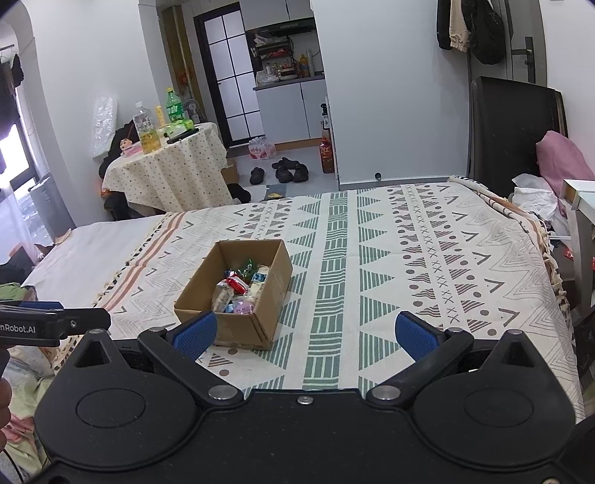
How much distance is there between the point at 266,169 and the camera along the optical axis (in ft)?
8.029

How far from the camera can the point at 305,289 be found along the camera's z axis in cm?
53.8

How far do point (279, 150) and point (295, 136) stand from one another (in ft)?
0.777

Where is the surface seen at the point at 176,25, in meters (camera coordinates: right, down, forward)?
(-1.560, -2.664, 2.303)

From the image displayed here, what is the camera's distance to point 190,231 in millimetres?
856

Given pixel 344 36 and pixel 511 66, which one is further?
pixel 344 36

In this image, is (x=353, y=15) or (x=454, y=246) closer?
(x=454, y=246)

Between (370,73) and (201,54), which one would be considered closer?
(370,73)

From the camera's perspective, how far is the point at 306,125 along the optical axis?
2.696 metres

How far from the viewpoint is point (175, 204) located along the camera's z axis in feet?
3.419

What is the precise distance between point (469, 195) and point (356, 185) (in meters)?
1.173

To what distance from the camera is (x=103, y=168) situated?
1.403 metres

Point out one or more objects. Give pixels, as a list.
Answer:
- snacks (240, 290)

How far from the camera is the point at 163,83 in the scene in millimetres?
1546

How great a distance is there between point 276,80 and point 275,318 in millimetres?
2756

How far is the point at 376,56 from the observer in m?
1.285

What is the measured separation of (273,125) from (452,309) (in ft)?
9.048

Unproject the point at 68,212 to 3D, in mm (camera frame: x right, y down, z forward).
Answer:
(-1681, -228, 1431)
